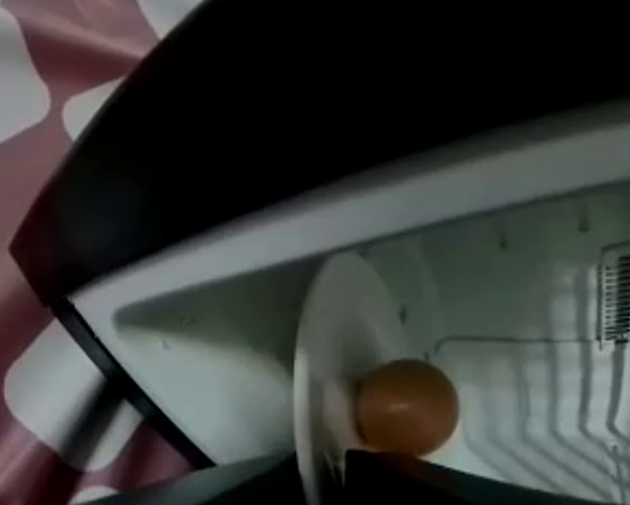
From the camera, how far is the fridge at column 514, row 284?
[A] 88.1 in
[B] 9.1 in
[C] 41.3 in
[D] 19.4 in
[B] 9.1 in
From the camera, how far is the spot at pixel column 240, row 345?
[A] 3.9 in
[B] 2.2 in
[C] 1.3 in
[A] 3.9 in
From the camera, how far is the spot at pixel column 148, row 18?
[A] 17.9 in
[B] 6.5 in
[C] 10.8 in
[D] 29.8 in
[B] 6.5 in
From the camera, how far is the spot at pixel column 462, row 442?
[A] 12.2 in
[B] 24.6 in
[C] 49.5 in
[A] 12.2 in
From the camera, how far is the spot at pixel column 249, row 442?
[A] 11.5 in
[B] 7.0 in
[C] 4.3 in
[C] 4.3 in
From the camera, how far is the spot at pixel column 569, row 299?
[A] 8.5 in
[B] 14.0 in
[A] 8.5 in
